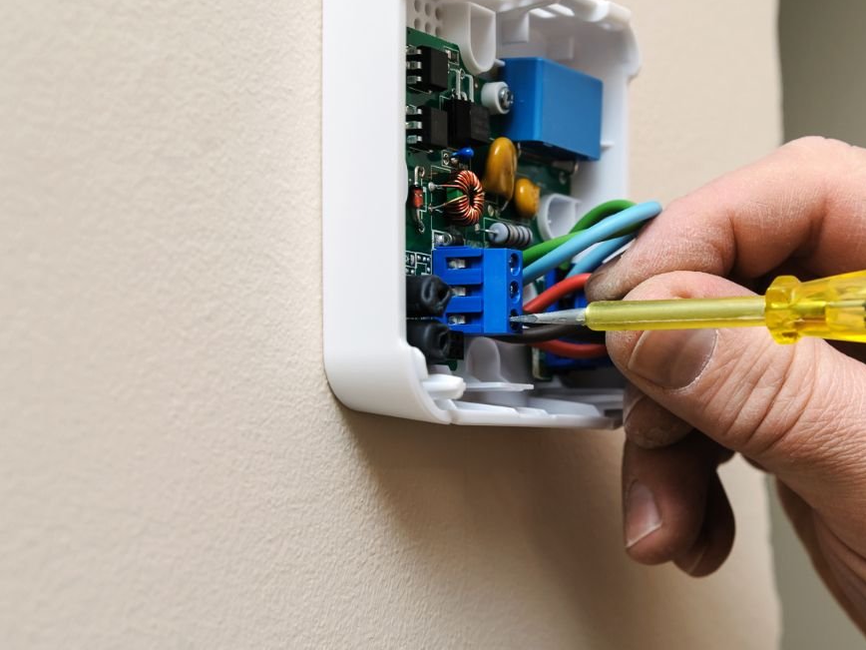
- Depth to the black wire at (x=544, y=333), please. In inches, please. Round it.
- 12 inches
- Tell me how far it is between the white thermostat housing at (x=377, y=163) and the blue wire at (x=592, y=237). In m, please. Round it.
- 0.05 meters
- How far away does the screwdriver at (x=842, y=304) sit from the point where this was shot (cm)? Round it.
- 25 centimeters
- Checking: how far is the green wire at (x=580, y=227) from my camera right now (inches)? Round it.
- 13 inches
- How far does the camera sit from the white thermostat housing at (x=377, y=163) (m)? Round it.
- 0.28 meters
